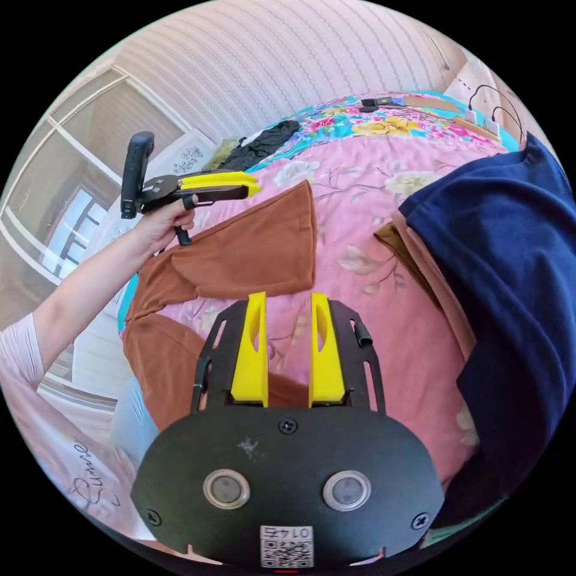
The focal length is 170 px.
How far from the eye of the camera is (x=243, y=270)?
0.811 ft

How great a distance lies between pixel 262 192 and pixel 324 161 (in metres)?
0.143

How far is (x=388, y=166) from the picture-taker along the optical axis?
193 mm

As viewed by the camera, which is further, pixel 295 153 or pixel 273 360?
pixel 295 153

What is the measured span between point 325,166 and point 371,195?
0.443 feet

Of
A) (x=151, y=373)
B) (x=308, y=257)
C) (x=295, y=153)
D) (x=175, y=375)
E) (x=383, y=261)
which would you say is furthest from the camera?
(x=295, y=153)

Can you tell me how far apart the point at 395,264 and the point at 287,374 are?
0.150 metres

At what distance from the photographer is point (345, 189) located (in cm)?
20.8

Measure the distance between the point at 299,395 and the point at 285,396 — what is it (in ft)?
0.045

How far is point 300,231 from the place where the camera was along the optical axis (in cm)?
21.8

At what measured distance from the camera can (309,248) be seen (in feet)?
0.651

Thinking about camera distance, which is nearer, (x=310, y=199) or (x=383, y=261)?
(x=383, y=261)

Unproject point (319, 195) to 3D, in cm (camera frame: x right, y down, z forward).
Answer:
(4.5, -14.8, 22.8)

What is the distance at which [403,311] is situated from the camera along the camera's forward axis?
0.126 meters

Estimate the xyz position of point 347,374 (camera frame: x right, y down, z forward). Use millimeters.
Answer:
(25, 34, 65)

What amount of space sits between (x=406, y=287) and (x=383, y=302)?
2.7 centimetres

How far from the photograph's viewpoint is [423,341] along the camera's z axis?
10.8 centimetres

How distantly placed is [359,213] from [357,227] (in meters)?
0.022

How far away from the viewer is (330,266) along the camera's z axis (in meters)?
0.180

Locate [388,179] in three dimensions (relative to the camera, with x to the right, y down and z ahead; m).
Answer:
(0.140, -0.163, 0.182)

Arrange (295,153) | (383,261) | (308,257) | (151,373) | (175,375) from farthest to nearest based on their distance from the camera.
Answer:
(295,153), (151,373), (175,375), (308,257), (383,261)

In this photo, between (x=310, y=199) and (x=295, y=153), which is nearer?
(x=310, y=199)

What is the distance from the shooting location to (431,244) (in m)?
0.087
